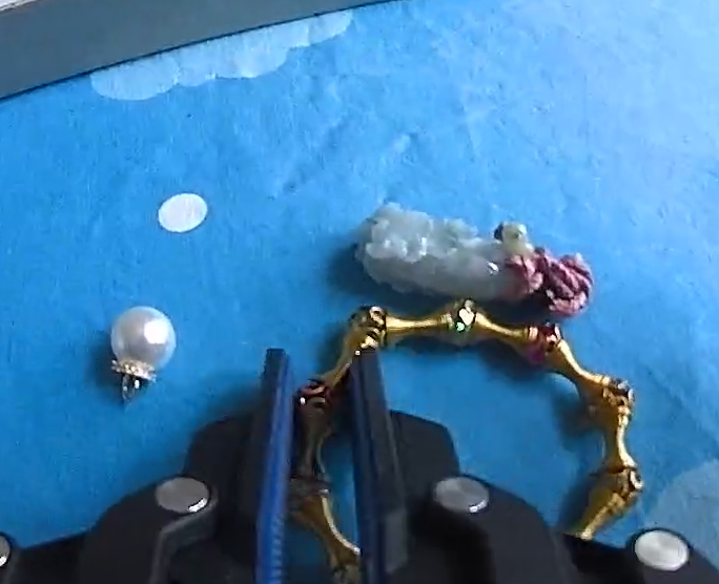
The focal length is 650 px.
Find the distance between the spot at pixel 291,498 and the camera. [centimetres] 11.7 cm
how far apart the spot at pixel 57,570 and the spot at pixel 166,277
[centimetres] 8.7 cm
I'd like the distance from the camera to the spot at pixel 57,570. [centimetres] 7.0 cm
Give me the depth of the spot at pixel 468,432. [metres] 0.130 m
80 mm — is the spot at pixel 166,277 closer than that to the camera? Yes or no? no
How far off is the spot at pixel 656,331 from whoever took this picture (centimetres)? 14.3 cm
